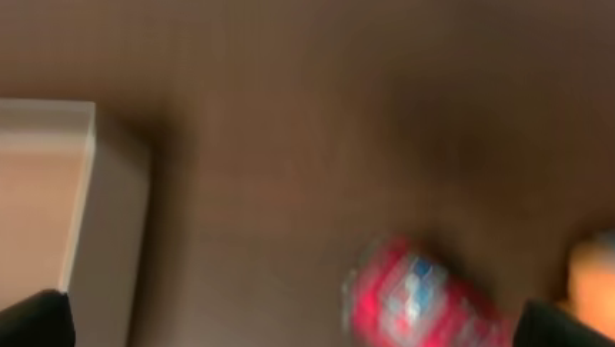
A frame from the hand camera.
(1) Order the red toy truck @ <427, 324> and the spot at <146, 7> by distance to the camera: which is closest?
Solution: red toy truck @ <427, 324>
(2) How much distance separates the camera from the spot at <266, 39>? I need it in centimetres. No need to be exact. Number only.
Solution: 40
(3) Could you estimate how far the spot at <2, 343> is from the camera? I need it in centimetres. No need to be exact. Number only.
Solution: 7
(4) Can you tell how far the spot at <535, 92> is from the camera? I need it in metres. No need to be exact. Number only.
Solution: 0.38
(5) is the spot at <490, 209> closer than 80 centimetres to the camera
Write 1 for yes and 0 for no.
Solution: 1
